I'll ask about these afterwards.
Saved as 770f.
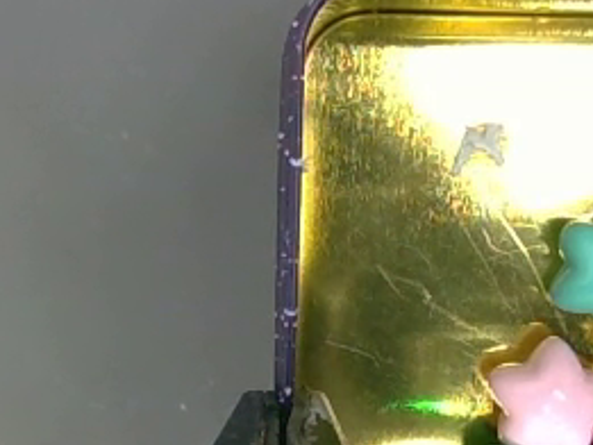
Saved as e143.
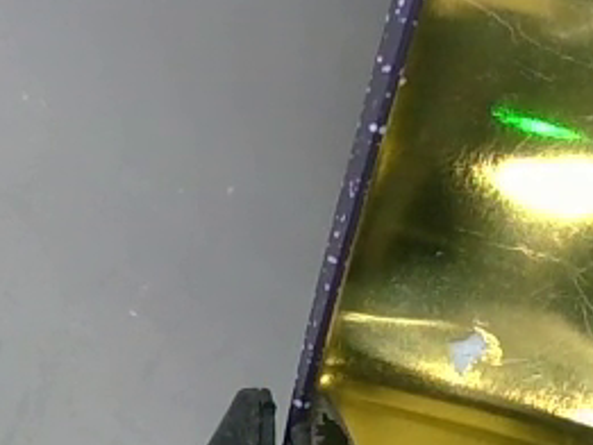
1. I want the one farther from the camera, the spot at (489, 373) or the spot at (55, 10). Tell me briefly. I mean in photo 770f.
The spot at (55, 10) is further.
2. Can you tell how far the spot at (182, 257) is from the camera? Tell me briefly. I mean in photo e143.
Looks like 255 mm.
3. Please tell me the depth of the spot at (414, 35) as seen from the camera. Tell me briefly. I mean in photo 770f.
Close to 173 mm.
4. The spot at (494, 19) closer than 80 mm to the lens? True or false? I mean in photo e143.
false
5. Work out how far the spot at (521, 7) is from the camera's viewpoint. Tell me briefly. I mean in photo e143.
190 mm or so.
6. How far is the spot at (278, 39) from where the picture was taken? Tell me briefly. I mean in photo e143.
Approximately 224 mm.
